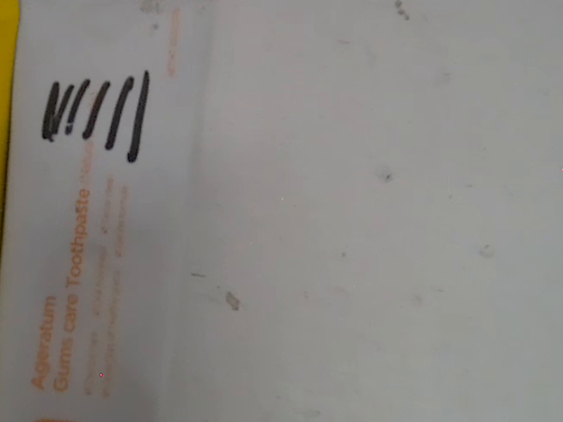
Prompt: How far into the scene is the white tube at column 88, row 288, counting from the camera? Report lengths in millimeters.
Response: 113

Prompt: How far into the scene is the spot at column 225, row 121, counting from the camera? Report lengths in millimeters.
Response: 153

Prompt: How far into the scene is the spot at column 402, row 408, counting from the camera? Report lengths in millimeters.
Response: 146

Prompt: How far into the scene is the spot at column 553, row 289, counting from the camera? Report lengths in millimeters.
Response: 163

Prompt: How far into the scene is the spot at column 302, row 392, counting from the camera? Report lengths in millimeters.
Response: 141

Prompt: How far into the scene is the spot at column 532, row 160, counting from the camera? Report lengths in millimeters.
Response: 170

